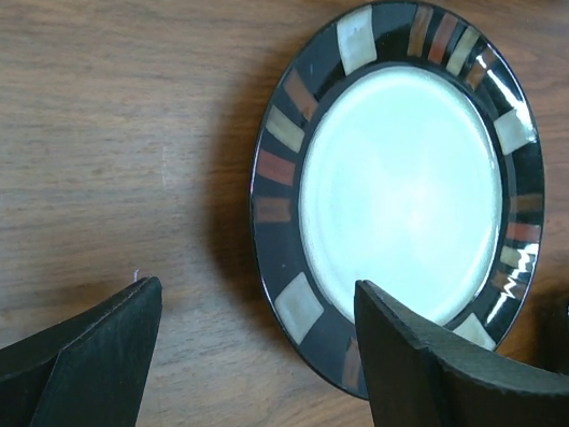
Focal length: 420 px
Looking through the camera, the spot at pixel (382, 226) is about 242 mm away.
In terms of distance to the camera, between the spot at pixel (102, 266) and the spot at pixel (461, 31) the larger belongs to the spot at pixel (461, 31).
In camera coordinates, the spot at pixel (101, 164) has a depth of 189 mm.
Along the camera's viewing axis, the spot at pixel (371, 88) is 231 mm out.
In the real scene, the spot at pixel (371, 88) and the spot at pixel (102, 266) are separated by 165 mm, point to point.
The estimated depth of the spot at pixel (221, 202) from the camera is 216 mm.
The spot at pixel (364, 73) is at a depth of 225 mm.
Between the spot at pixel (461, 31) and the spot at pixel (101, 164), the distance is 213 mm.
